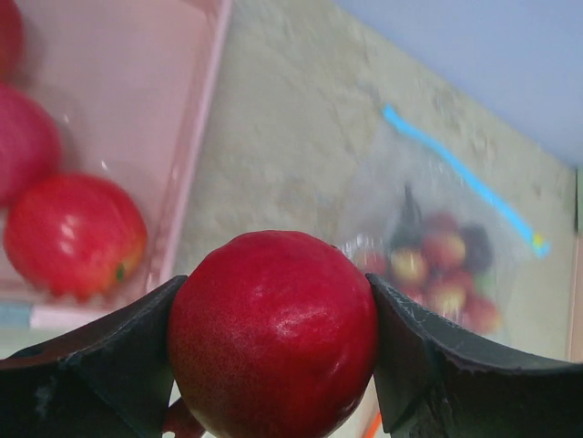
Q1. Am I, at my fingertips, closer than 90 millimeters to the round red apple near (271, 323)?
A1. Yes

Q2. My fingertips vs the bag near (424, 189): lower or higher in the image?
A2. Lower

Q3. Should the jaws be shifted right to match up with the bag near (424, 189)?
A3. Yes

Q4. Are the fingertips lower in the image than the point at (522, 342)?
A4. No

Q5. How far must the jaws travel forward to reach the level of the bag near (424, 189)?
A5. 23 centimeters

